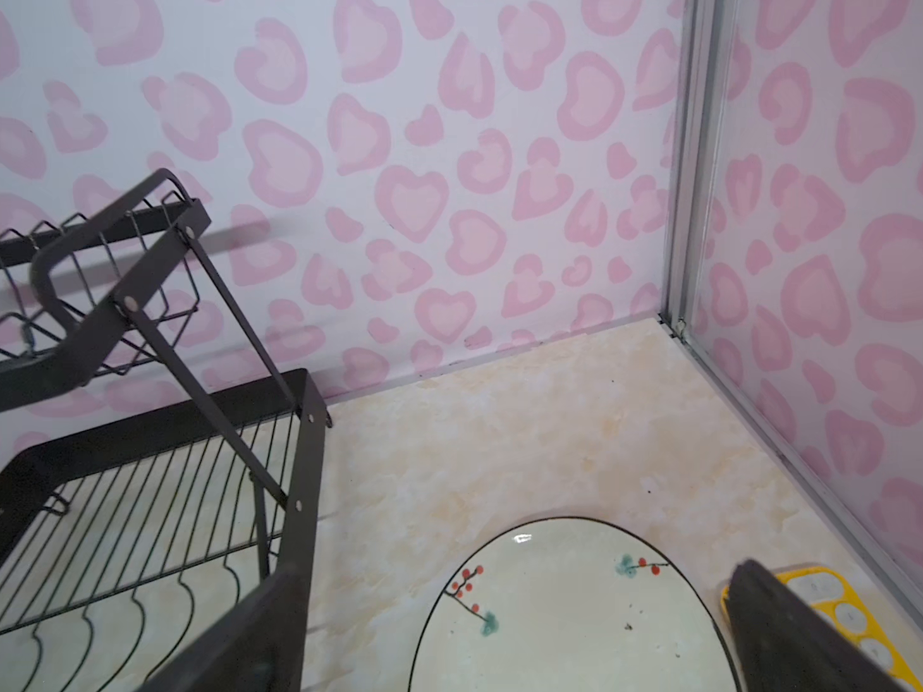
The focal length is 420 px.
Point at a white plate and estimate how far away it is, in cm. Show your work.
Position in the image: (578, 633)
Edges: (427, 621), (711, 621)
Apparent span = 711 - 427 = 284 px
True span ~ 19.1 cm
Depth = focal length * true span / apparent span = 420 * 19.1 / 284 = 28.2 cm
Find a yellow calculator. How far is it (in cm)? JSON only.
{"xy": [819, 586], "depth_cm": 28.4}
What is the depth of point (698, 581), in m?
0.311
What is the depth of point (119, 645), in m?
0.318
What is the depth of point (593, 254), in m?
0.515
